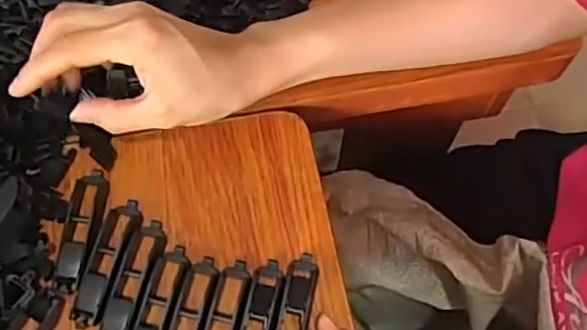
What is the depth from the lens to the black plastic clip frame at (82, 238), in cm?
36.5
